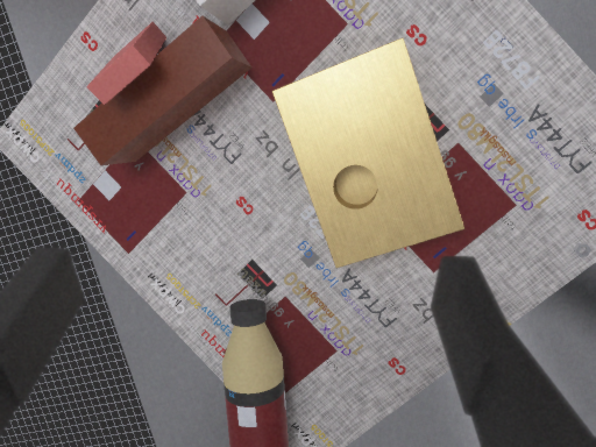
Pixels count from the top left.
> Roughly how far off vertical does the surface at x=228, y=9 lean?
0 degrees
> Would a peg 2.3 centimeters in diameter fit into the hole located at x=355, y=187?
Yes
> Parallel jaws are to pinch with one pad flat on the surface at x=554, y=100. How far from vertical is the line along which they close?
0 degrees
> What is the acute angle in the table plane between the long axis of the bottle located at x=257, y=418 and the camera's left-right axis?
87 degrees
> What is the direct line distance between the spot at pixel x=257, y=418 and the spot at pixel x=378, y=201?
20.2 centimeters
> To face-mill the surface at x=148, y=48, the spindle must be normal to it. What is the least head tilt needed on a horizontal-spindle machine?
0 degrees
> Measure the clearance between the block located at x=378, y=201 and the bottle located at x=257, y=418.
6.9 centimeters
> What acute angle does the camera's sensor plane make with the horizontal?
15 degrees
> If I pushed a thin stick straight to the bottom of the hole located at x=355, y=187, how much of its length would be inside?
2.4 centimeters
